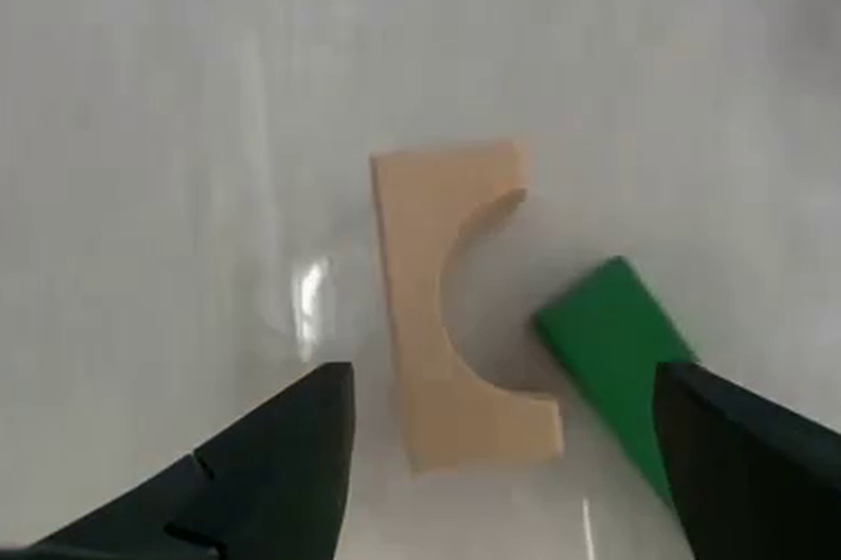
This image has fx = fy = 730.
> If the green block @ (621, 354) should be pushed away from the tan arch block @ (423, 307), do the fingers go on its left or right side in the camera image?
left
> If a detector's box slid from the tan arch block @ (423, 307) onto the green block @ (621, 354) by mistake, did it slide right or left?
right
